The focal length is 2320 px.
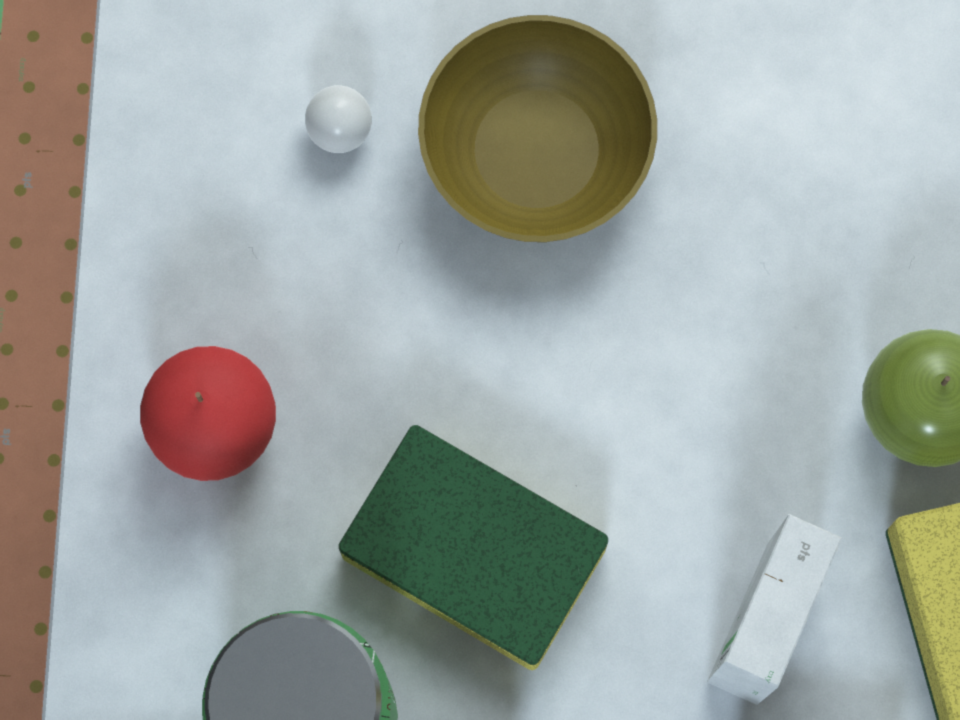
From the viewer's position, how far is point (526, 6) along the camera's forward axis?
119.3cm

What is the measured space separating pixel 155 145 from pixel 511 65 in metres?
0.185

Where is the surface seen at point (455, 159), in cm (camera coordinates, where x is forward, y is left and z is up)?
(116.1, 1.2, 10.1)

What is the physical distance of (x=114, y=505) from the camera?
113.2 cm

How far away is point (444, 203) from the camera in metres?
1.168

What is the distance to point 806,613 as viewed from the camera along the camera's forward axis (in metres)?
1.032

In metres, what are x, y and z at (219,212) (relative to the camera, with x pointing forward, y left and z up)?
(1.168, 0.131, 0.074)

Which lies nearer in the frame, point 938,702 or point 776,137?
point 938,702

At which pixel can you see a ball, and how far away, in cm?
(338, 119), 114.5 cm

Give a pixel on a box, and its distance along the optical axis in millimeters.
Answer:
[774, 610], 1032 millimeters

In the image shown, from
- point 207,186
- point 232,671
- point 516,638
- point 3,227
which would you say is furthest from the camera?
point 3,227

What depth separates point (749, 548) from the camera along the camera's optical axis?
1.126 meters

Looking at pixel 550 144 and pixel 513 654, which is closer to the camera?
pixel 513 654

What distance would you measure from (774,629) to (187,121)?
399 mm

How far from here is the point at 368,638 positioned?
3.662ft

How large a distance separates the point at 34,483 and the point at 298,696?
2.612ft

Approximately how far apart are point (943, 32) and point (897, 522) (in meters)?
0.265

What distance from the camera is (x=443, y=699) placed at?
110.9cm

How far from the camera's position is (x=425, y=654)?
111.4 centimetres
